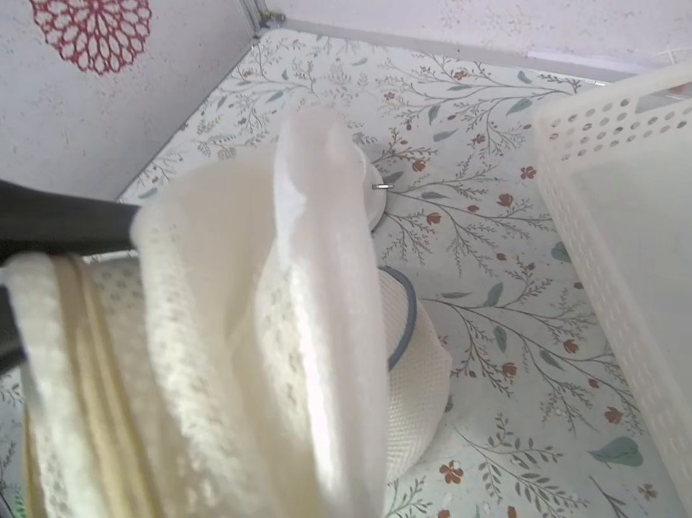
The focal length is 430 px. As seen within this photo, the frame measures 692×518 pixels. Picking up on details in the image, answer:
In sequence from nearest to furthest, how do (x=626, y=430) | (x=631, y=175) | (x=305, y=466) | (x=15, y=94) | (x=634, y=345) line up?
(x=305, y=466) → (x=634, y=345) → (x=626, y=430) → (x=631, y=175) → (x=15, y=94)

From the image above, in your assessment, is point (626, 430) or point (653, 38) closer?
point (626, 430)

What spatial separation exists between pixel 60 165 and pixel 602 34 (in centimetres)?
75.3

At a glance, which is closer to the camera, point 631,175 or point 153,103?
point 631,175

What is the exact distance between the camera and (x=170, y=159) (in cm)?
64.6

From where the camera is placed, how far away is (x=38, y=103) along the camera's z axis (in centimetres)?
57.8

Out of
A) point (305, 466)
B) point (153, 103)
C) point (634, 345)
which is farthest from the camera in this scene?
point (153, 103)

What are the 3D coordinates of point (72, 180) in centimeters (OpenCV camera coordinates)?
(-43.0, -11.5, 65.0)

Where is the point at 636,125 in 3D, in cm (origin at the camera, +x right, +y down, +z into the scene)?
(27.4, -11.7, 41.9)

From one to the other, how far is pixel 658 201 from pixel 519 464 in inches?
10.33

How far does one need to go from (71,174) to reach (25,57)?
0.529ft

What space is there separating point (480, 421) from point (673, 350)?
6.23 inches

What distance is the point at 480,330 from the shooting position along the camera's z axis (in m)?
0.398

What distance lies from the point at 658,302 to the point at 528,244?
0.111 m

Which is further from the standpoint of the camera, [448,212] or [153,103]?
[153,103]

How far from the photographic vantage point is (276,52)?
0.712 metres

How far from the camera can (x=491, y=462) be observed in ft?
1.134

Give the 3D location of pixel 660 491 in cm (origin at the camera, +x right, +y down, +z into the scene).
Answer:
(22.0, 15.3, 31.1)

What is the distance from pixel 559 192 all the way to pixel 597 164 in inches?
3.55

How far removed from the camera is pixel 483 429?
358 mm

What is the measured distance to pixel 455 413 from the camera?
36.9cm

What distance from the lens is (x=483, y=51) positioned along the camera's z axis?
0.577 m

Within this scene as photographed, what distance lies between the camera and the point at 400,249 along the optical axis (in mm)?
462
